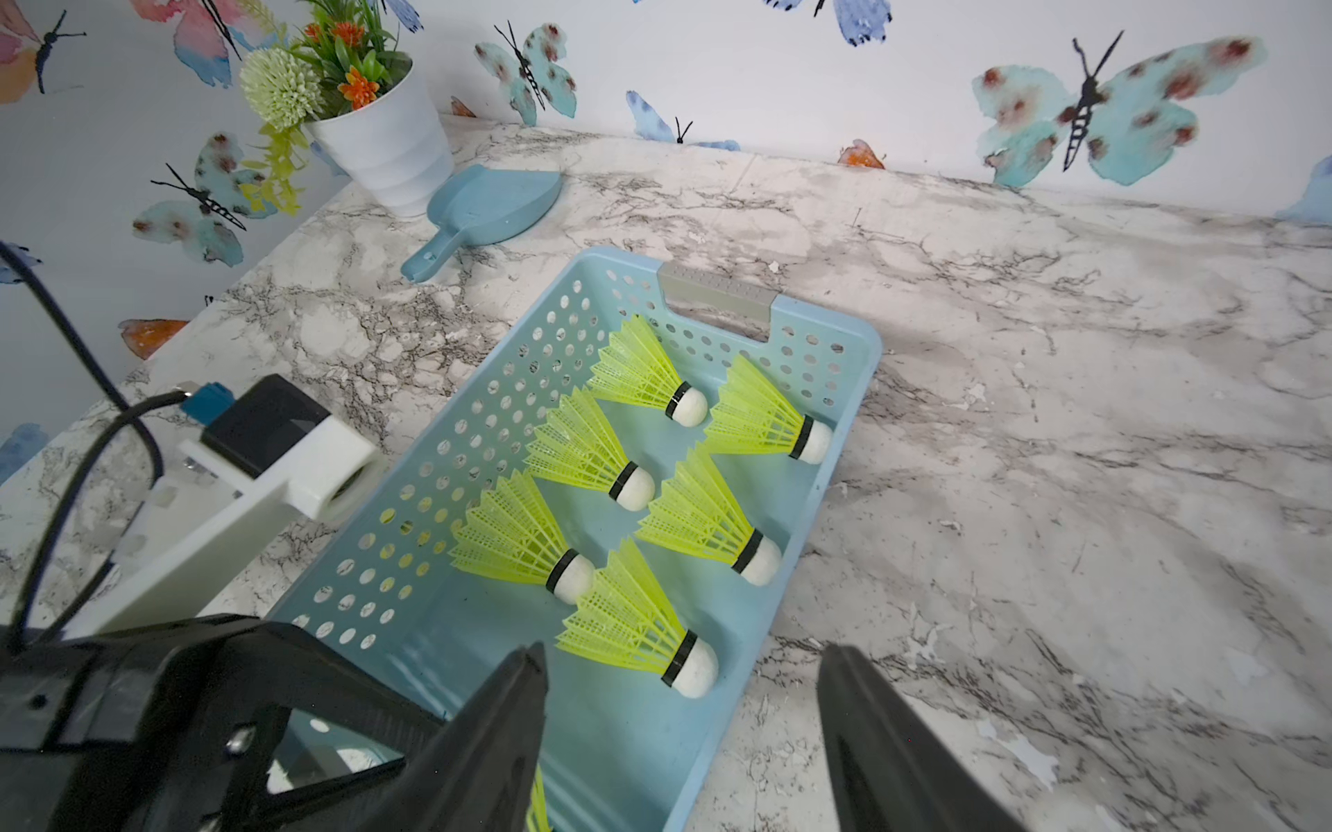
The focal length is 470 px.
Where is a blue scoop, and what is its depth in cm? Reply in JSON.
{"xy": [469, 209], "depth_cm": 52.5}
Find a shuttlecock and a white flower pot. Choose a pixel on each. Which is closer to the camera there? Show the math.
Shuttlecock: pixel (621, 631), depth ≈ 25.1 cm
White flower pot: pixel (386, 143), depth ≈ 47.0 cm
Compare the depths: 25.1 < 47.0
Closer to the camera: shuttlecock
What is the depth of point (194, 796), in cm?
10.8
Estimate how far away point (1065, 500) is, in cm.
26.5
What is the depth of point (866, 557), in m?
0.269
